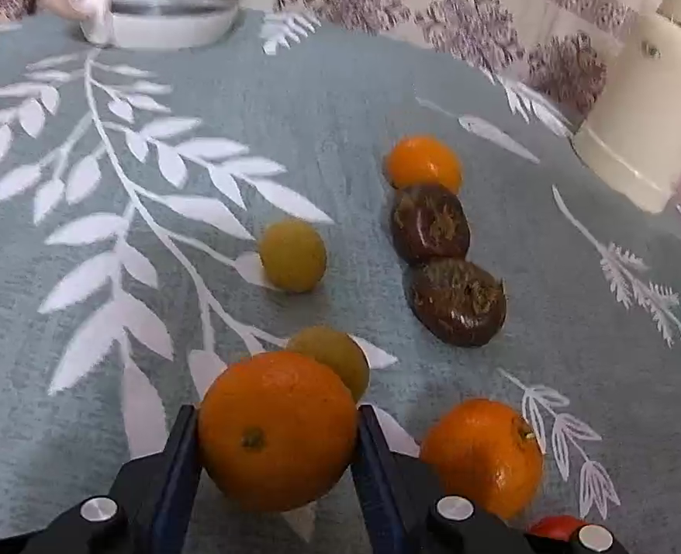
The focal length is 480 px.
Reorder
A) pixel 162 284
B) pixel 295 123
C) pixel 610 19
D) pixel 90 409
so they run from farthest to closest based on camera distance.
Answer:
pixel 610 19 → pixel 295 123 → pixel 162 284 → pixel 90 409

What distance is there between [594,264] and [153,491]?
11.22 inches

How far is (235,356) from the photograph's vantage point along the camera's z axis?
155mm

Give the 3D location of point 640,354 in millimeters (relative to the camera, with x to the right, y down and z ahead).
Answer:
(170, 40, 228)

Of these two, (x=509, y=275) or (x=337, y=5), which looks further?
(x=337, y=5)

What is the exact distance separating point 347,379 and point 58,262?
0.114 meters

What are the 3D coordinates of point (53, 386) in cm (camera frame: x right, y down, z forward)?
(-8.6, 3.3, 12.3)

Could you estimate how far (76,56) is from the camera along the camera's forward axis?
29.1 centimetres

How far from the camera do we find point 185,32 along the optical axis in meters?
0.339

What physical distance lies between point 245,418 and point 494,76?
1.727ft

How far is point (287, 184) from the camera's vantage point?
0.771 feet

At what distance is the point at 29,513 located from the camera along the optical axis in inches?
3.68

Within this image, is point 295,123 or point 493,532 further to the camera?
point 295,123

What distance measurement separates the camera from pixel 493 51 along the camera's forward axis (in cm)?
55.6

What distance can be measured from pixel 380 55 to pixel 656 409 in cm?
39.2

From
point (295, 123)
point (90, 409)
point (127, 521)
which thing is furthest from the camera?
point (295, 123)

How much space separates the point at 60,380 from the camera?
0.411ft

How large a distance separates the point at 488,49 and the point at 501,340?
496 mm

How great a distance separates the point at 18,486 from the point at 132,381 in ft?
0.162

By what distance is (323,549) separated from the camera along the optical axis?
11.6 cm

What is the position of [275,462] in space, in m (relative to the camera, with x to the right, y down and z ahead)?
(-0.013, 0.040, 0.096)

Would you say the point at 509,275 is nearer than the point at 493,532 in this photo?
No

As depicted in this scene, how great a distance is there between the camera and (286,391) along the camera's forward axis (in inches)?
4.03
